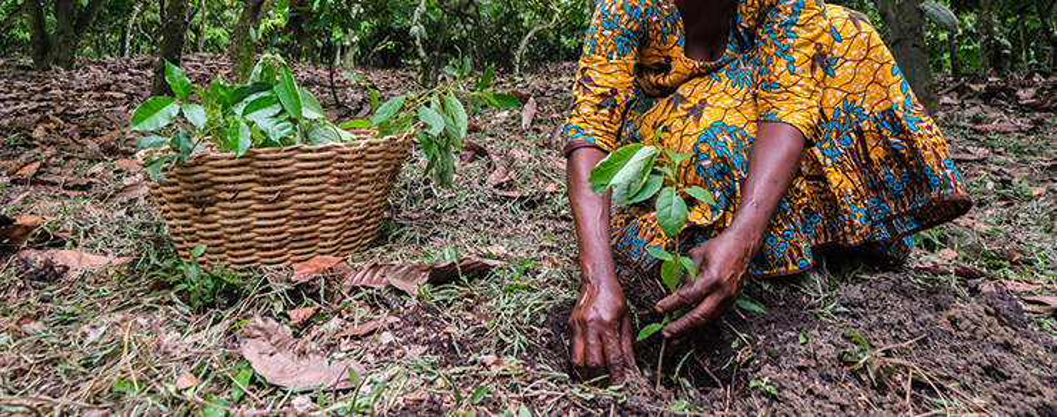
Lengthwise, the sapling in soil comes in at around 0.4 m.
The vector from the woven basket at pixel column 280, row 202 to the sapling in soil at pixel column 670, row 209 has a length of 0.8 m.
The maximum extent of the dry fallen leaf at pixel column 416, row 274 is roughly 0.3 m.
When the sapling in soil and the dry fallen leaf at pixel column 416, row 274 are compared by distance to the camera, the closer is the sapling in soil.
